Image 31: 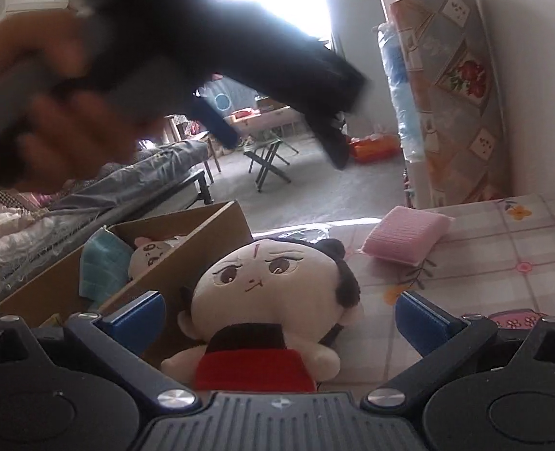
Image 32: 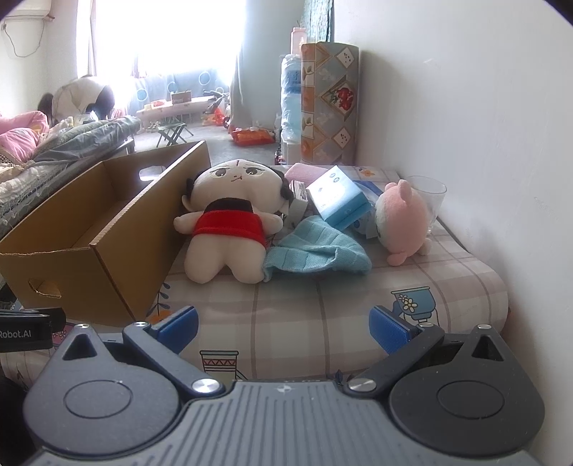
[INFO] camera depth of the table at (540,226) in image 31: 35 centimetres
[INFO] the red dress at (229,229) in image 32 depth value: 30 centimetres
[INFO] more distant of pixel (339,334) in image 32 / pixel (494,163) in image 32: Pixel (494,163) in image 32
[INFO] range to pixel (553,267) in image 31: 29 centimetres
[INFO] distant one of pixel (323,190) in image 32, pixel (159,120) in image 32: Pixel (159,120) in image 32
